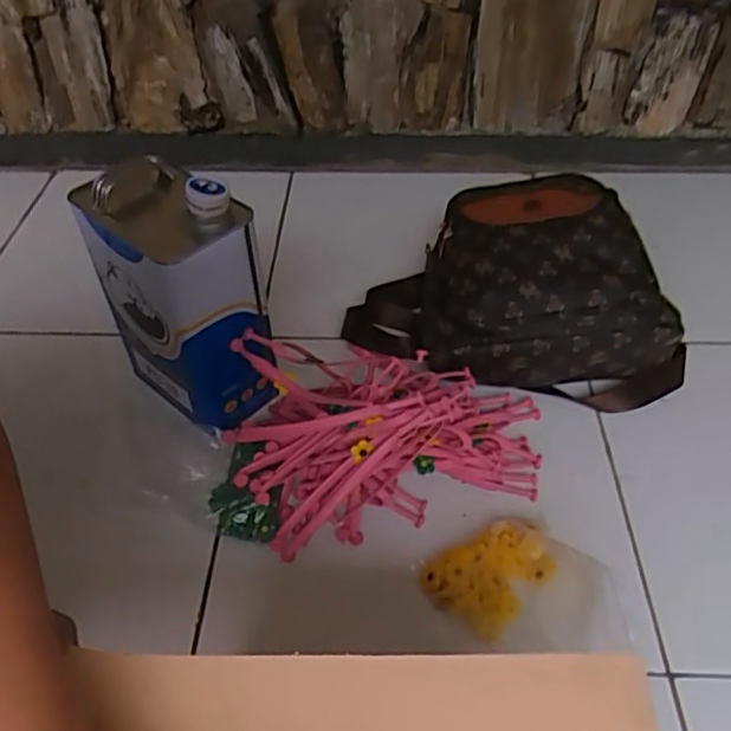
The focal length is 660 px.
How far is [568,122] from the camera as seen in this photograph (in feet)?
3.291

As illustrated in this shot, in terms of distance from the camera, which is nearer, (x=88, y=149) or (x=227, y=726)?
(x=227, y=726)

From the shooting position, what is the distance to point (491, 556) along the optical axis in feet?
1.938

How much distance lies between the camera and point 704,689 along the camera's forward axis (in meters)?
0.542

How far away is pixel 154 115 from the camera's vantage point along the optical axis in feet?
3.272

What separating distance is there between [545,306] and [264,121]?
1.897 feet

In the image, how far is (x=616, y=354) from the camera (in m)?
0.678

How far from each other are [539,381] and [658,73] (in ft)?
1.772

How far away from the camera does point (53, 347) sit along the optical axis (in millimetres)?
815

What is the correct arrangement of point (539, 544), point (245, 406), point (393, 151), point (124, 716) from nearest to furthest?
point (124, 716) < point (539, 544) < point (245, 406) < point (393, 151)

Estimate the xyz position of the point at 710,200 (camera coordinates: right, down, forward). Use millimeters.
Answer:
(571, -273, 1101)

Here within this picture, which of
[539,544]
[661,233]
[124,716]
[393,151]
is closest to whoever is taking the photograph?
[124,716]

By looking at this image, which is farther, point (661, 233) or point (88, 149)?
point (661, 233)

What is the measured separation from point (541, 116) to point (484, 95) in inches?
3.70

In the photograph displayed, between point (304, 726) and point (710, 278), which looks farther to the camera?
point (710, 278)

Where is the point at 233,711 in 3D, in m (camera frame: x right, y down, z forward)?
(-0.061, 0.161, 0.309)

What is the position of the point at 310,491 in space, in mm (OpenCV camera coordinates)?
(-54, 123, 650)

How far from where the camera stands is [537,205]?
2.432ft

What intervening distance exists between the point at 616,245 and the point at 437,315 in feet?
0.648

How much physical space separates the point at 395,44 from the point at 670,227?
584mm

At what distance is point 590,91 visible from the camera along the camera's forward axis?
96.1cm

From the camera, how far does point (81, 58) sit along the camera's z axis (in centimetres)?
95.6

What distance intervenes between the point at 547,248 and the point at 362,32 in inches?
18.18
